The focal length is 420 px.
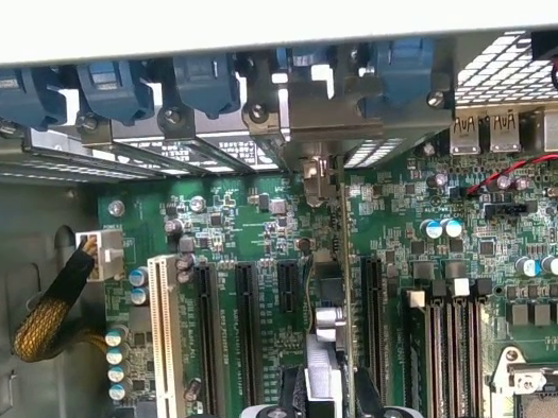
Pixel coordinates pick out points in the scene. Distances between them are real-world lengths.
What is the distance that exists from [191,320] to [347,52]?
0.533 ft

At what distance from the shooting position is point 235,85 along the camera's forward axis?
91 millimetres

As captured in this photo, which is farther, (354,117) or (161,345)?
(161,345)

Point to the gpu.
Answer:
[321, 319]

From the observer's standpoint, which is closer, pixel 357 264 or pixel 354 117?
pixel 354 117

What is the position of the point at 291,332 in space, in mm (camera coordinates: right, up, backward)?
(7, -63, -210)

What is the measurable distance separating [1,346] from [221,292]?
0.307ft

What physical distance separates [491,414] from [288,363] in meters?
0.10

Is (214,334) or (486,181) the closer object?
(486,181)

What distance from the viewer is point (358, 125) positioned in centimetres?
9.7

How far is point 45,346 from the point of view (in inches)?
5.95

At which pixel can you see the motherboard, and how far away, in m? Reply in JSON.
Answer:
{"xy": [219, 220], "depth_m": 0.211}

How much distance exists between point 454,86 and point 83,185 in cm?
18.0

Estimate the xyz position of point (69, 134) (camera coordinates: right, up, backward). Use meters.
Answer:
(-0.053, 0.019, -0.107)

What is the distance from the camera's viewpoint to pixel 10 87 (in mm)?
89

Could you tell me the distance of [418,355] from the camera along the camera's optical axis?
0.19 metres

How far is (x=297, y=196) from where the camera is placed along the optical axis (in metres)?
0.21

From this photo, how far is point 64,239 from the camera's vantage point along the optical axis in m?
0.20

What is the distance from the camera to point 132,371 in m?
0.21
